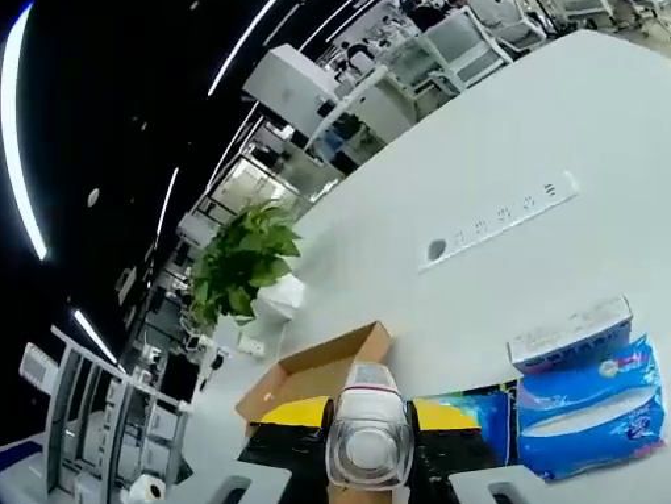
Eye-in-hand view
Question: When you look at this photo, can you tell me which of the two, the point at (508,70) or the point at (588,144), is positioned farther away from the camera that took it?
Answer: The point at (508,70)

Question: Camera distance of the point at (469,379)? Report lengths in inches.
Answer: 10.5 inches

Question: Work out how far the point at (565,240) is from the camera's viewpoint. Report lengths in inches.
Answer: 9.9 inches

